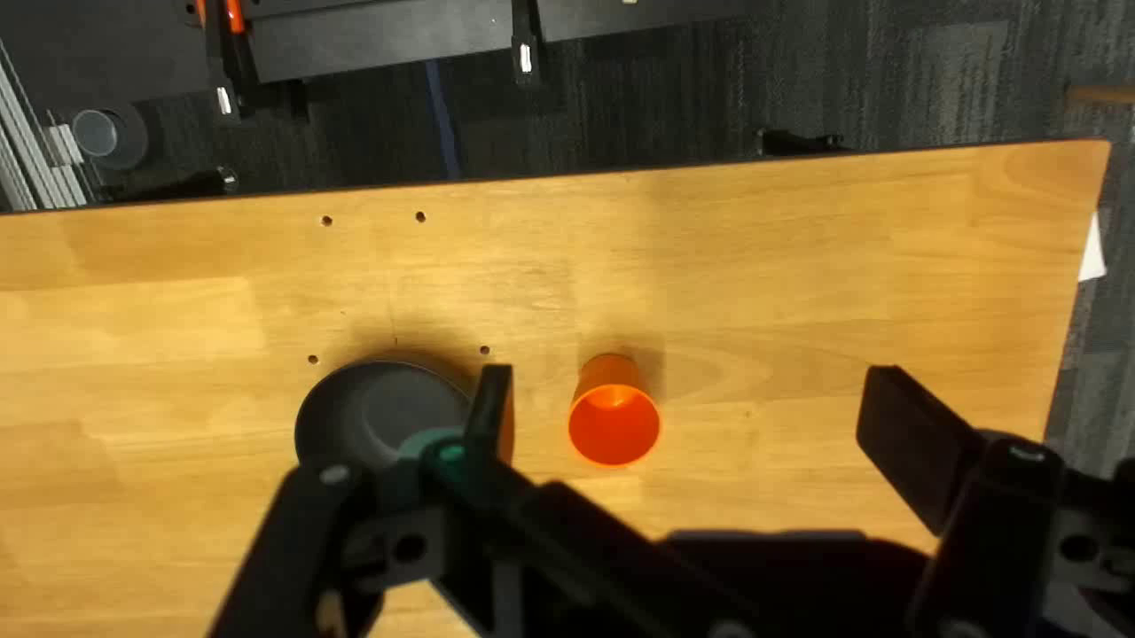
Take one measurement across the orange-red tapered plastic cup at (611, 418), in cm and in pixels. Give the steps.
Physical size ≈ 9.7 cm
Edge pixels: (586, 362), (631, 463)
Size in the image = sqrt((631 - 586)^2 + (463 - 362)^2) = 111 px
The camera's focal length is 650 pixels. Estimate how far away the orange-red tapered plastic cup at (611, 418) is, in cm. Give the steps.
Depth = focal length * physical size / size in the image = 650 * 9.7 / 111 = 56.8 cm
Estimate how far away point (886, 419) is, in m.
0.15
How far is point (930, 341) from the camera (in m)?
0.59
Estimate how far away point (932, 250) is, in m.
0.56
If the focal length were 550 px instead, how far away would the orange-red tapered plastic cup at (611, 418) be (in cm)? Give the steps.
Depth = focal length * physical size / size in the image = 550 * 9.7 / 111 = 48.1 cm
